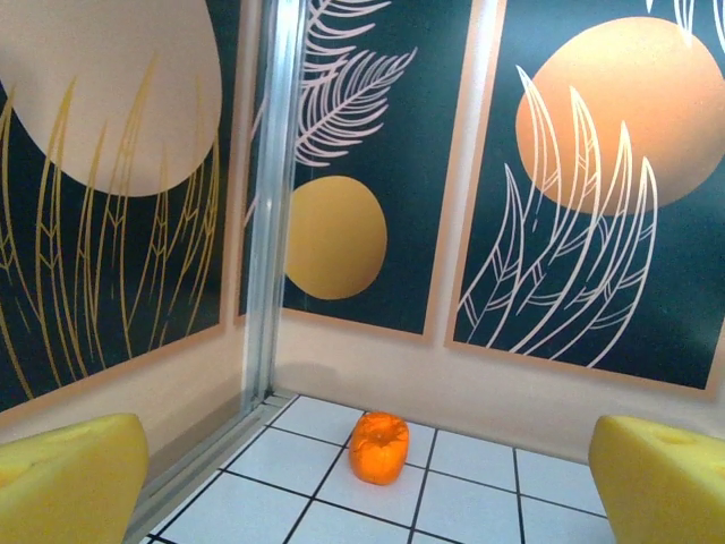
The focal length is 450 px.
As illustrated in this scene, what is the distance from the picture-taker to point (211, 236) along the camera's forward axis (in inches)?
21.36

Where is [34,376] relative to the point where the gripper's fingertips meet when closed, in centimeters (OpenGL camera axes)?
(-25.5, -4.6, -25.2)

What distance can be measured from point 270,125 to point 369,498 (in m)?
0.478

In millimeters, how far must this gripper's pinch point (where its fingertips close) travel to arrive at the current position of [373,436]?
402

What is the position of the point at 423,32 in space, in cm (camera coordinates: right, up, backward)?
(8.0, 30.9, -56.9)

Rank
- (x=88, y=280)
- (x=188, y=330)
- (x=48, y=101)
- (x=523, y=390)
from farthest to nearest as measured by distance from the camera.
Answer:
(x=523, y=390)
(x=188, y=330)
(x=88, y=280)
(x=48, y=101)

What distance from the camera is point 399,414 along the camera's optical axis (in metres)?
0.646

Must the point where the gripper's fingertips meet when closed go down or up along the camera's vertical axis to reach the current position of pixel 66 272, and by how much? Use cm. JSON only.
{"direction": "up", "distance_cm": 3.6}

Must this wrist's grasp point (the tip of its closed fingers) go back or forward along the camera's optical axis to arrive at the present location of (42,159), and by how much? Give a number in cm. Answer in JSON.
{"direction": "forward", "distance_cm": 23.4}

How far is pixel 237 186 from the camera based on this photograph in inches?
22.81

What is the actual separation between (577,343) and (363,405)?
0.306 meters

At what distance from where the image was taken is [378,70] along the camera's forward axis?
0.593 m

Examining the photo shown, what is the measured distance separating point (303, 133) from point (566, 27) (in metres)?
0.356

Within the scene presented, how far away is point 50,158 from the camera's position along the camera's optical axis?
1.093 feet

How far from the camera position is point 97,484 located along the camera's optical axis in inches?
3.08

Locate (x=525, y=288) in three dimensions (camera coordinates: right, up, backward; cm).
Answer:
(21.5, -1.8, -58.5)

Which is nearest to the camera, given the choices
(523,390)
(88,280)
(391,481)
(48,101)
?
(48,101)

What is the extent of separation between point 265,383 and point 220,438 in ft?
0.508

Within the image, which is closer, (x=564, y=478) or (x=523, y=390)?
(x=564, y=478)

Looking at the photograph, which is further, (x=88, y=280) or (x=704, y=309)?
(x=704, y=309)

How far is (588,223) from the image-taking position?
21.85 inches

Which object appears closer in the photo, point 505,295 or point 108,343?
point 108,343

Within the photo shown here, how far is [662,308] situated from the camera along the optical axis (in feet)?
1.786

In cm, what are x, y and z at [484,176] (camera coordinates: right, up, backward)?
(16.0, 12.7, -58.0)

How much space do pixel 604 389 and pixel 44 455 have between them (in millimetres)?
629

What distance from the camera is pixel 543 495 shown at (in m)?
0.483

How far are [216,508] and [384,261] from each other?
363 millimetres
